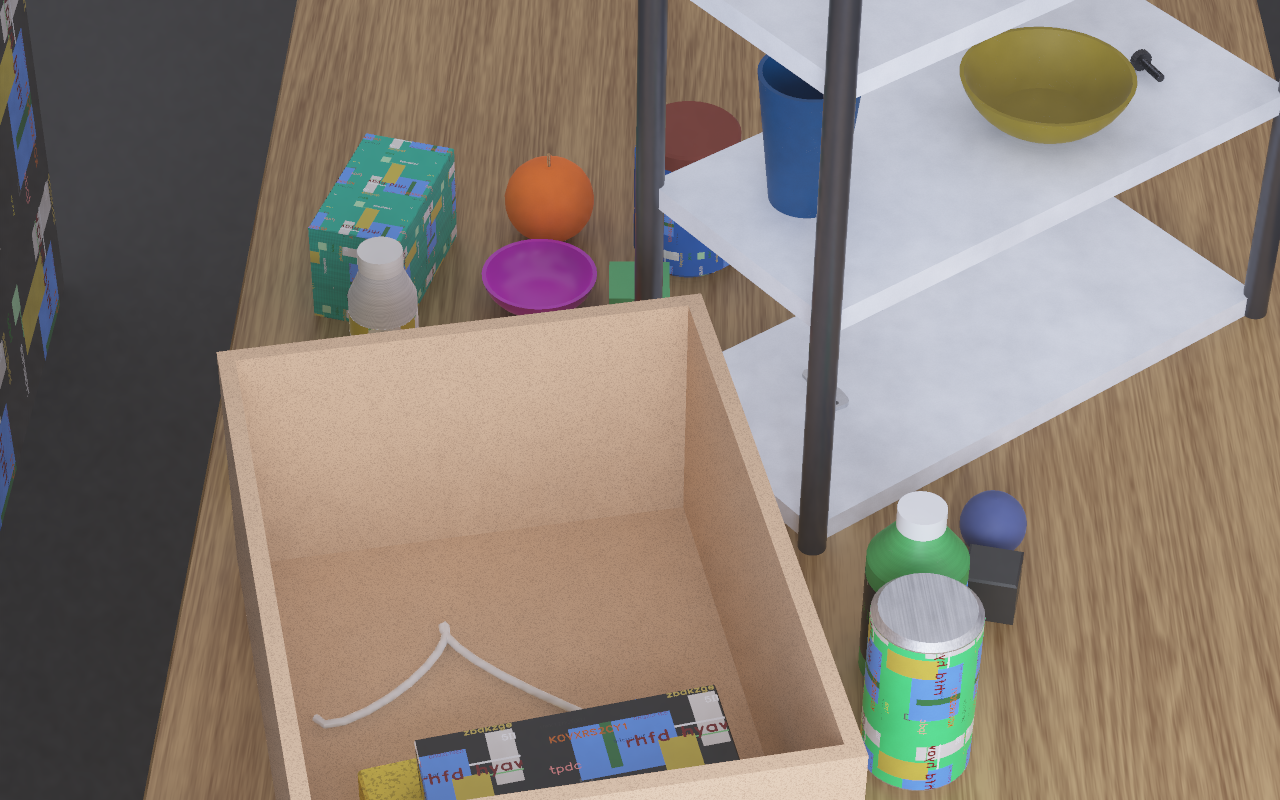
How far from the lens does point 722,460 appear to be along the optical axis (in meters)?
1.872

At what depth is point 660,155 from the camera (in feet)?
6.450

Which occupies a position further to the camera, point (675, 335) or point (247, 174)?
point (247, 174)

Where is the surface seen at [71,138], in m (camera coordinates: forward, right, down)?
(3.377, -0.617, -0.284)

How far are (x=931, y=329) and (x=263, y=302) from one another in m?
0.469

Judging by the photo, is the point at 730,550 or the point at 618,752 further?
the point at 730,550

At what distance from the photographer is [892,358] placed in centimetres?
212.5

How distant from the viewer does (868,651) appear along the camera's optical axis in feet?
5.908

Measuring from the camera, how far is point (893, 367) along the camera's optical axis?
6.948ft

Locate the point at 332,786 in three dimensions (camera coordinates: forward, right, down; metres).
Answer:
(1.834, -0.181, 0.228)

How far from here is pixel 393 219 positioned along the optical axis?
2.137m

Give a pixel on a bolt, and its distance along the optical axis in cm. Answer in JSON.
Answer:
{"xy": [1144, 62], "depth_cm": 208.2}

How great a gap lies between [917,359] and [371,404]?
1.353 feet

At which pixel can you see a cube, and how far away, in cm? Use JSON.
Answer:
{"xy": [996, 581], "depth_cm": 192.9}

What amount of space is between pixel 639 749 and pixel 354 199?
0.562 meters

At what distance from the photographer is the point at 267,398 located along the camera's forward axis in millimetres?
1897

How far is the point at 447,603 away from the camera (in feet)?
6.412

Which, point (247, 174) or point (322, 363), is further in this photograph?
point (247, 174)

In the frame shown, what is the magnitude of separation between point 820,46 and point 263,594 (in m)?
0.449
